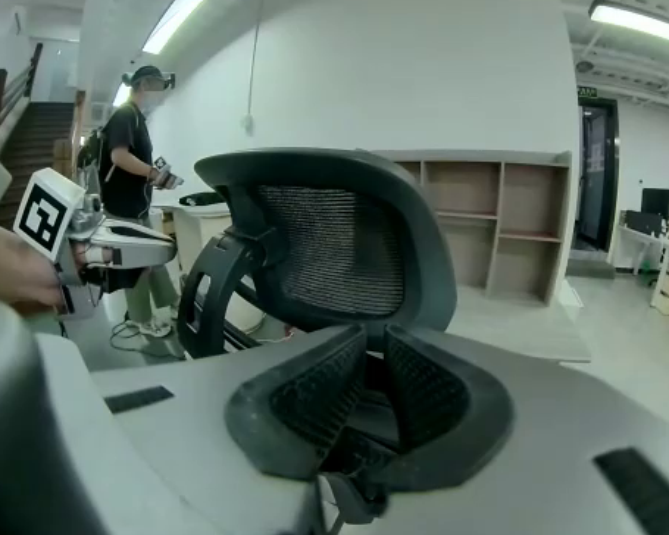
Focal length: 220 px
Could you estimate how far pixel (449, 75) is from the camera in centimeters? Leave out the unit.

65.6

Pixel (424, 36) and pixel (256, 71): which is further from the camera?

pixel (256, 71)

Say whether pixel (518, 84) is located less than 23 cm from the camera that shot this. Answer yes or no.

No

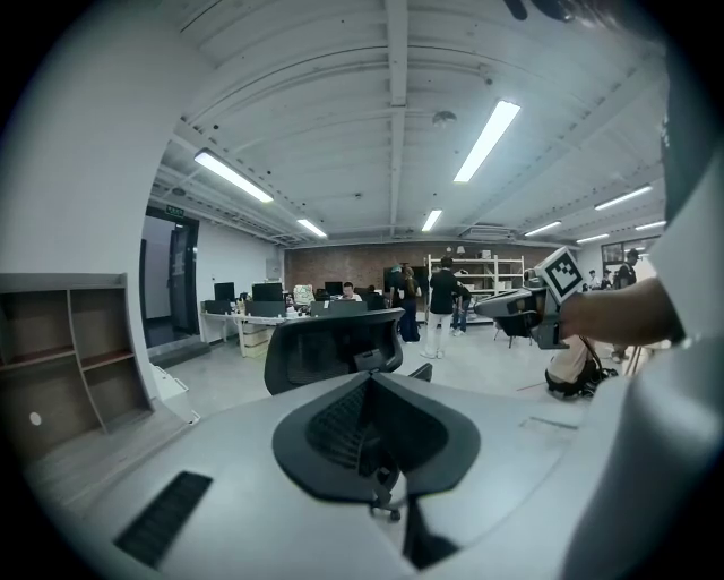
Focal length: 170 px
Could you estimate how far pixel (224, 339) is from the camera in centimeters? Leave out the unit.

336.1

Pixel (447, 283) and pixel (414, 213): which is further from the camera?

pixel (414, 213)

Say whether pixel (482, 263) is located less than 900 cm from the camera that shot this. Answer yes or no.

Yes

